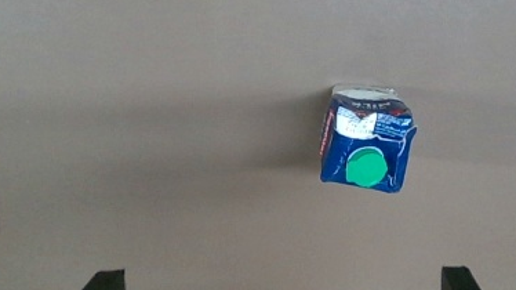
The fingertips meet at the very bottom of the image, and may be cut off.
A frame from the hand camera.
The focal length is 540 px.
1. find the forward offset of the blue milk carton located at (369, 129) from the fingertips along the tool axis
0.268 metres
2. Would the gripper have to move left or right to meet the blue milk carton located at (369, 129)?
right
